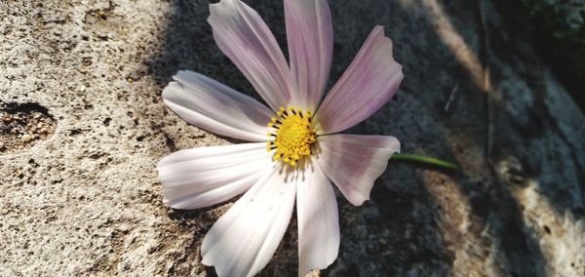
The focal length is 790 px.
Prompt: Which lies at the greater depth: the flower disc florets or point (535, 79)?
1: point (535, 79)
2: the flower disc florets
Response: 1

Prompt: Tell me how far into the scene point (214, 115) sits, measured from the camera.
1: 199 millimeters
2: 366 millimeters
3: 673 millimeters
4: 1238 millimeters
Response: 1

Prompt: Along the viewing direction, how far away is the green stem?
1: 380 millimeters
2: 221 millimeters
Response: 2

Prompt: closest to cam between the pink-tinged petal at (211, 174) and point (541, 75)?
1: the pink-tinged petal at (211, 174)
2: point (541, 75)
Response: 1

